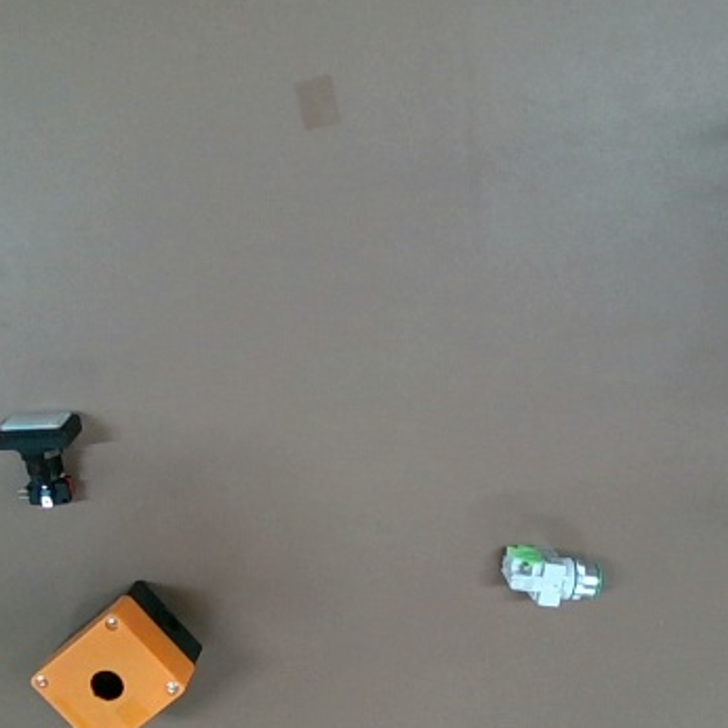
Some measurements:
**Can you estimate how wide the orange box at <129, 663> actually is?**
Approximately 3.7 inches.

